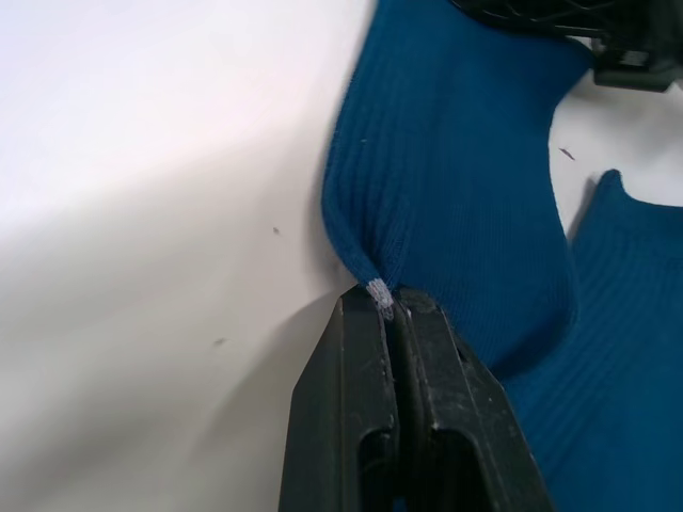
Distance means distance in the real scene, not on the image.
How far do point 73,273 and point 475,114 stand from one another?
0.120 m

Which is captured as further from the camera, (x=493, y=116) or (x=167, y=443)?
(x=493, y=116)

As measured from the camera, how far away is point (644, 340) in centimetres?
12.4

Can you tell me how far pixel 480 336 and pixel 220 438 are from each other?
0.212 ft

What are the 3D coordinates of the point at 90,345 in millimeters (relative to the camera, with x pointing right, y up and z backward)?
(-49, -18, -81)

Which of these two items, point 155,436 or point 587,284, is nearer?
point 155,436

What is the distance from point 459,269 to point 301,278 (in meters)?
0.041

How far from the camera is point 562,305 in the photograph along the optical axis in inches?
4.58

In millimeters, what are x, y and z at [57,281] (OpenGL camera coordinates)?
(-56, -5, -83)

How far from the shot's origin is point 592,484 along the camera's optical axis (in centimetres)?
10.2

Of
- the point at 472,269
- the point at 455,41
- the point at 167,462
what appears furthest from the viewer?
the point at 455,41

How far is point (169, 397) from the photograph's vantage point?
8.2 centimetres

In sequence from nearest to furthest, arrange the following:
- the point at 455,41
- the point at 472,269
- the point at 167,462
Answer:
the point at 167,462, the point at 472,269, the point at 455,41

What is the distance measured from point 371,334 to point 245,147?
0.058 m

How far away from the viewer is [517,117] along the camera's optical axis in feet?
0.480

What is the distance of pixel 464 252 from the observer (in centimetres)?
11.1

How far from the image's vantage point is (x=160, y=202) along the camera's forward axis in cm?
9.4

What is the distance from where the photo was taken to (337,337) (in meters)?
0.071

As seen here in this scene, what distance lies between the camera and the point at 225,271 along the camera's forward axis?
0.094 m

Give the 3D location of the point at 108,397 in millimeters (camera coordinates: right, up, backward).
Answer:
(-44, -27, -79)

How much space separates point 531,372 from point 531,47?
0.123m

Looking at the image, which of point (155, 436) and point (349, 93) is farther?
point (349, 93)
